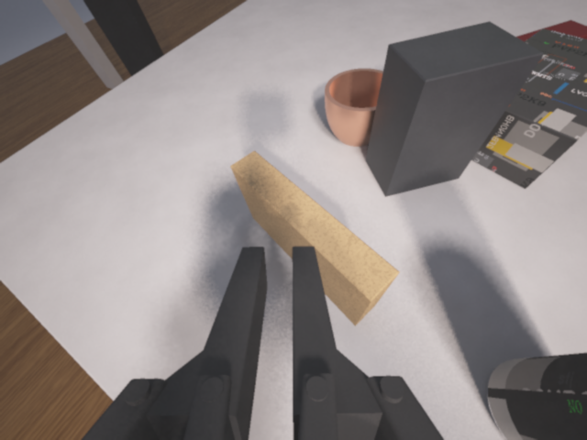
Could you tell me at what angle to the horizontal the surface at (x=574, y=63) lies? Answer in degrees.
0°
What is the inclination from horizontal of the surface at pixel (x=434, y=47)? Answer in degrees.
0°
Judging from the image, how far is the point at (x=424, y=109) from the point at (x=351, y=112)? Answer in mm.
80 mm
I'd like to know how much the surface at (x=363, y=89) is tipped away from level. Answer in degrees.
83°
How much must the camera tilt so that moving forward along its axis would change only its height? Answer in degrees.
33°
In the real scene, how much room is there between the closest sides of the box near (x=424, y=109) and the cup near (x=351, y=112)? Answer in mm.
9 mm
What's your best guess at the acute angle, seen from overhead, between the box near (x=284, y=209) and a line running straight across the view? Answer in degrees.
49°
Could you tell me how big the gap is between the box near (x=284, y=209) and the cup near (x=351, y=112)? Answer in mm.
99 mm
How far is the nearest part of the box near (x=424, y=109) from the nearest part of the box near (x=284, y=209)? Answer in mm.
85 mm
